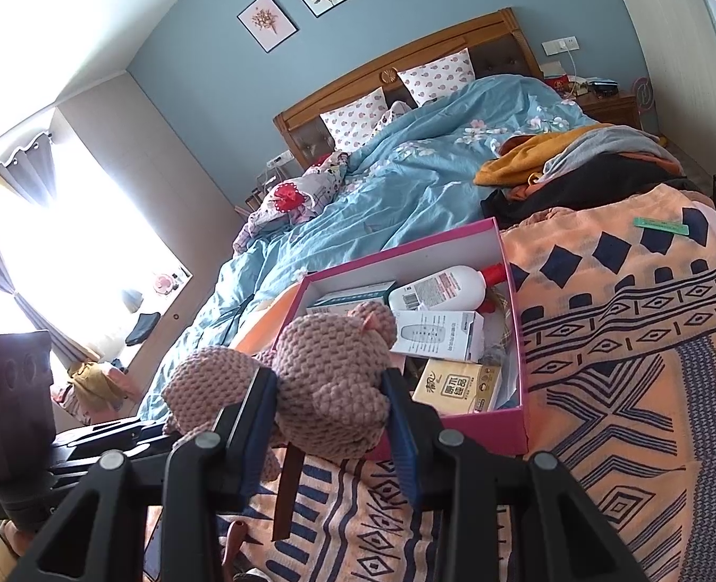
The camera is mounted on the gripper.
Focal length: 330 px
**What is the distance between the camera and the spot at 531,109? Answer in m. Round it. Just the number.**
1.09

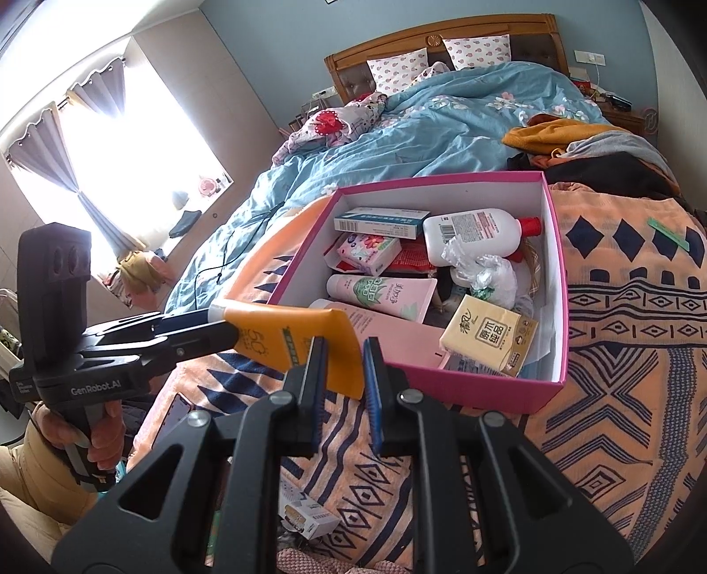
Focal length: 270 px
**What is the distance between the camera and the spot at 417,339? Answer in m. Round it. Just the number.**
0.24

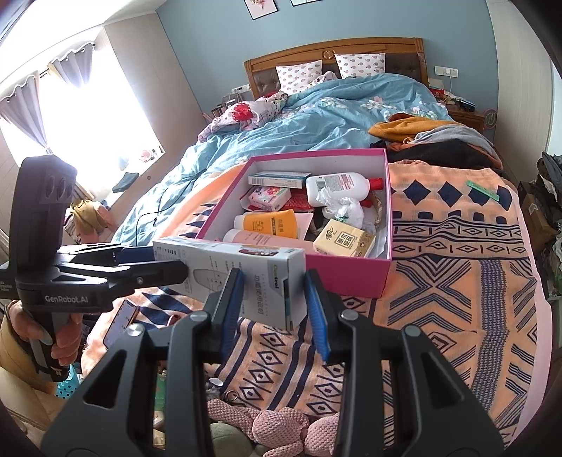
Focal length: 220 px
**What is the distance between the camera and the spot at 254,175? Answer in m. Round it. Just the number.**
0.44

